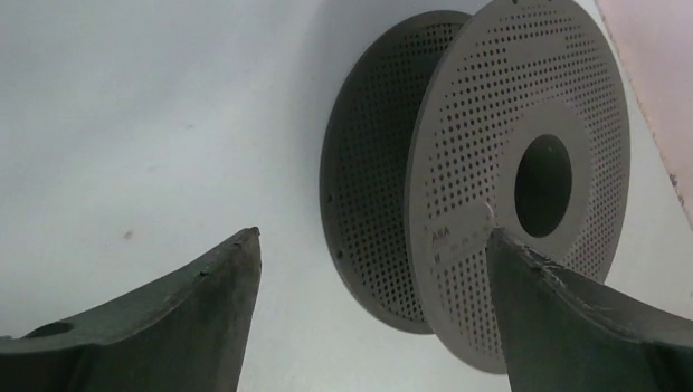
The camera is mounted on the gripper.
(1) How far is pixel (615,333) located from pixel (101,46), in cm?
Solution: Roughly 18.6cm
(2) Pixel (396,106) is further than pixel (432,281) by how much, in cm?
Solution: Roughly 5.7cm
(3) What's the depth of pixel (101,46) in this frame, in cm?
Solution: Roughly 18.0cm
